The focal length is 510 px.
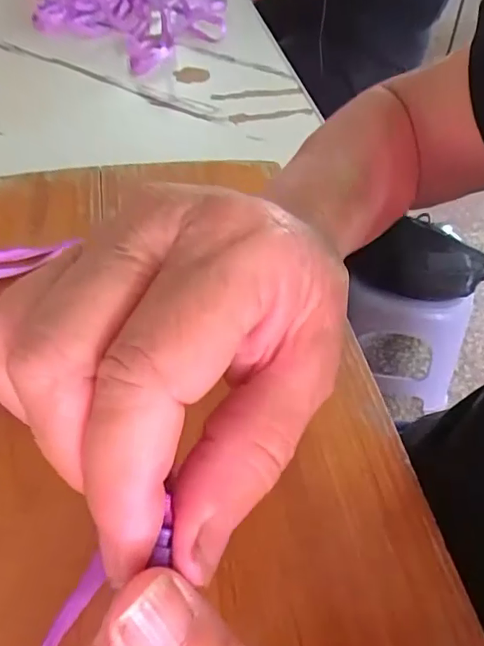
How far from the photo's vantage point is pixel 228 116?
529 millimetres

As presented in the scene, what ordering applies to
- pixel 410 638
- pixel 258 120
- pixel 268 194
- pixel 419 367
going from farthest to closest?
pixel 419 367 → pixel 258 120 → pixel 268 194 → pixel 410 638

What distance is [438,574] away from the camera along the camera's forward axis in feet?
0.738

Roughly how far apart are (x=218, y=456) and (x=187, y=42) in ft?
2.154

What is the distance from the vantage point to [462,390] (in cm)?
114.3

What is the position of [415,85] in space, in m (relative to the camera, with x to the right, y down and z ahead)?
(0.101, -0.138, 0.298)

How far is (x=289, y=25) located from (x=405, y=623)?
0.933 m

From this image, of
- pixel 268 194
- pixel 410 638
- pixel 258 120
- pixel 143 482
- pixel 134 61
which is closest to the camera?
pixel 143 482

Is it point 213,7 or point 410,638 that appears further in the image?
point 213,7

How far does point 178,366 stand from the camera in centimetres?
10.1

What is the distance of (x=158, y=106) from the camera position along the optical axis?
54.6 cm

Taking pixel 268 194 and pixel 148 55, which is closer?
pixel 268 194

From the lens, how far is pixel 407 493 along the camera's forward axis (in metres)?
0.244

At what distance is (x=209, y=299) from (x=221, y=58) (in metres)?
0.601

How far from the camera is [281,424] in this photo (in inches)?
4.92

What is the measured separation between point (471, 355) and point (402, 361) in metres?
0.177

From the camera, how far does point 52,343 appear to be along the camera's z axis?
10.3cm

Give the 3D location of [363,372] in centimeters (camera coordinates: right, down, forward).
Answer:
(6.9, 2.8, 29.0)

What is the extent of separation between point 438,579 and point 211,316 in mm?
189

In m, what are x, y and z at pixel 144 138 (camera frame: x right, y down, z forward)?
(-0.109, -0.207, 0.581)

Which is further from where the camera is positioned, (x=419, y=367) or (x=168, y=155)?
(x=419, y=367)

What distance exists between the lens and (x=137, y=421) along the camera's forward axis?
0.324 ft

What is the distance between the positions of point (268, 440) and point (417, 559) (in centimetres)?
15.2
